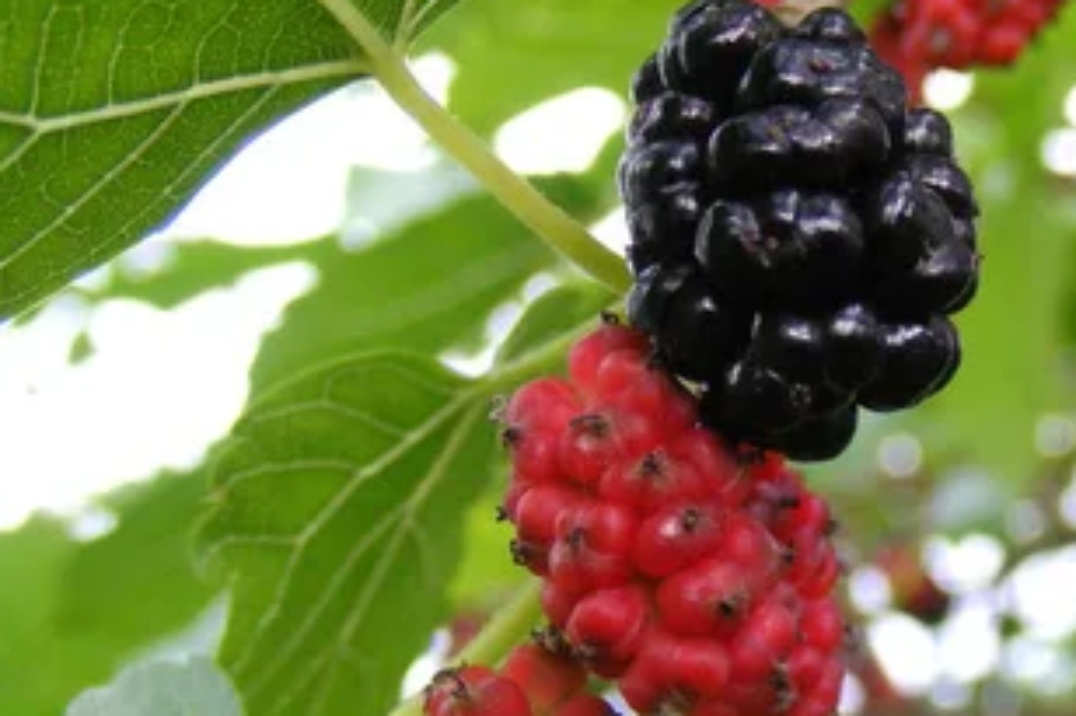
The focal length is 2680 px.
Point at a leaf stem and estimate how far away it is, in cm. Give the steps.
Location: (497, 172)
Edges: (368, 54), (623, 291)
Size in the image = √((623 − 368)² + (291 − 54)²) = 348 px
Real size ≈ 1.6 cm
Depth = focal length × real size ÷ size in the image = 2680 × 1.6 ÷ 348 = 12.3 cm
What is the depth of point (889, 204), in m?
0.12
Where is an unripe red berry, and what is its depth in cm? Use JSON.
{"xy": [675, 553], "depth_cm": 11.4}
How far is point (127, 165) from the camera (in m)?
0.12
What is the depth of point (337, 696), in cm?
13.9
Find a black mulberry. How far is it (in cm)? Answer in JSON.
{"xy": [791, 225], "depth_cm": 11.5}
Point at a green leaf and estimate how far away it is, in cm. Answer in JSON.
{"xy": [340, 543], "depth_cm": 13.6}
